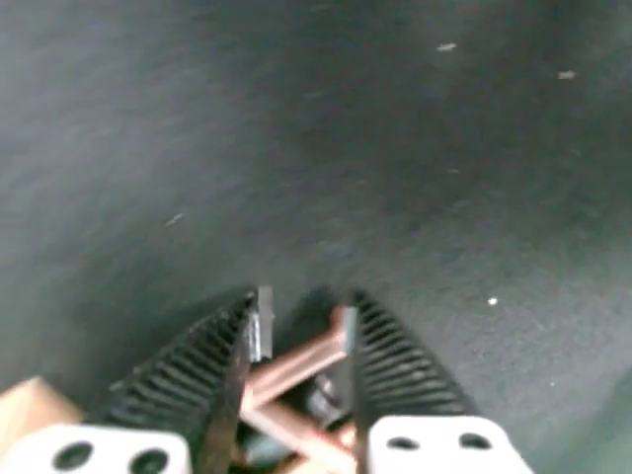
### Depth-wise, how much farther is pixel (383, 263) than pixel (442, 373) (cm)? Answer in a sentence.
The front-to-back separation from pixel (442, 373) back to pixel (383, 263) is 6.3 cm.

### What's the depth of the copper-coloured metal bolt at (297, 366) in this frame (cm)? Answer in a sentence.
The distance from the camera to the copper-coloured metal bolt at (297, 366) comes out to 15.7 cm.

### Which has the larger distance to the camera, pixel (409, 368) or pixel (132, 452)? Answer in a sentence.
Checking pixel (409, 368) against pixel (132, 452), the farther from the camera turns out to be pixel (409, 368).

